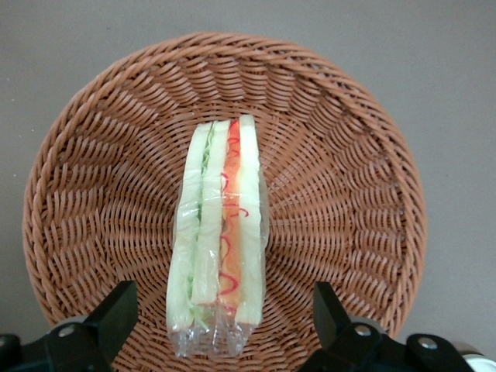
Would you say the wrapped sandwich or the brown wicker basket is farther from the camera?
brown wicker basket

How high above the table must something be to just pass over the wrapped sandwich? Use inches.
5.3

